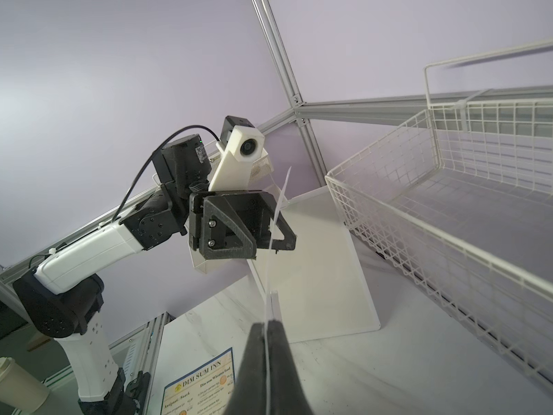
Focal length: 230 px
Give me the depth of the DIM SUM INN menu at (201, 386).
22.4 inches
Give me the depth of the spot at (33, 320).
14.8 inches
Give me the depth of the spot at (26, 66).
20.6 inches
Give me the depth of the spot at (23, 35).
19.9 inches
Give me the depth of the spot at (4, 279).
25.8 inches
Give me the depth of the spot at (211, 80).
25.3 inches
